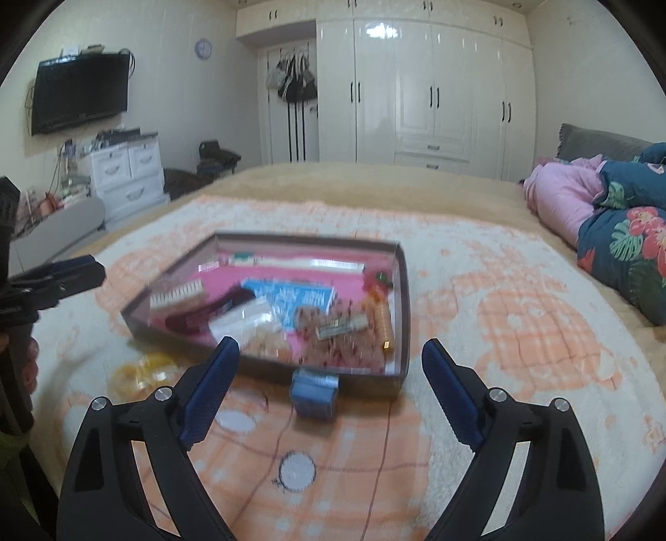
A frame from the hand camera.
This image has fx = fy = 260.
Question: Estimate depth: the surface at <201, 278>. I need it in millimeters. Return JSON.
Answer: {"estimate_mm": 343}

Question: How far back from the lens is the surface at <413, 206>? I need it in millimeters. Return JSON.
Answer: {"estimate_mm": 662}

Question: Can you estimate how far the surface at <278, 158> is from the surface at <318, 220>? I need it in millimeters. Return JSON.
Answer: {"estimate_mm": 3109}

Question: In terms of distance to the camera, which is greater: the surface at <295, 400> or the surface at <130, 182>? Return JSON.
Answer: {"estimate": "surface at <130, 182>"}

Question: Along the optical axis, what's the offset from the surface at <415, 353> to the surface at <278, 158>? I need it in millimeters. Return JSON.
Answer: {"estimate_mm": 2952}

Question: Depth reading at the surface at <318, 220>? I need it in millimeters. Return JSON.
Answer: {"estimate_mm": 521}

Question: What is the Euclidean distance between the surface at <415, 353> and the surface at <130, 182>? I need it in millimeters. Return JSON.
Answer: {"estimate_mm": 1696}

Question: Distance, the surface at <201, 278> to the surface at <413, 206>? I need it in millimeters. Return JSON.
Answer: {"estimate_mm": 560}

